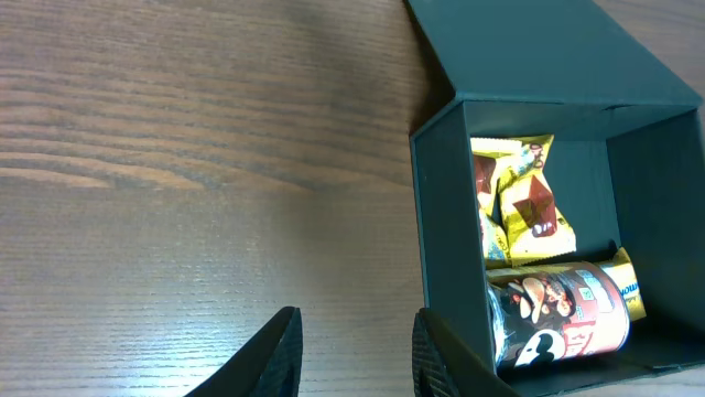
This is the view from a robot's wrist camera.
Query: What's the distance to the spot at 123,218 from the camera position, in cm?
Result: 24.1 cm
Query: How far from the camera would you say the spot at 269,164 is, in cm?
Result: 26.8 cm
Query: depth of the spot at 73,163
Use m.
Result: 0.239 m
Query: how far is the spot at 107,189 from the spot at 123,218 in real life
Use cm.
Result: 2.3 cm
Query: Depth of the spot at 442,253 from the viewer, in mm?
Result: 253 mm
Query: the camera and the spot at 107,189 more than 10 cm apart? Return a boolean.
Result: True
